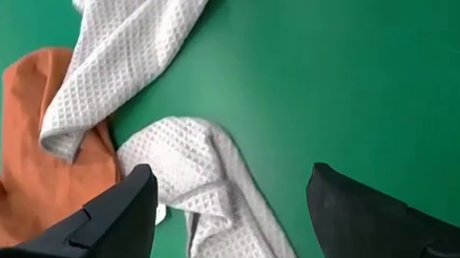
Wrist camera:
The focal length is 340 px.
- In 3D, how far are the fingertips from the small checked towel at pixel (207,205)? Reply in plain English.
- Measured at the fingertips, my distance to the small checked towel at pixel (207,205) is 18.8 cm.
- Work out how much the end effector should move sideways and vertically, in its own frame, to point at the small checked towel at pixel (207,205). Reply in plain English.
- To line the gripper up with the small checked towel at pixel (207,205) in its own frame, it should move 0.4 cm to the left and 11.0 cm down.
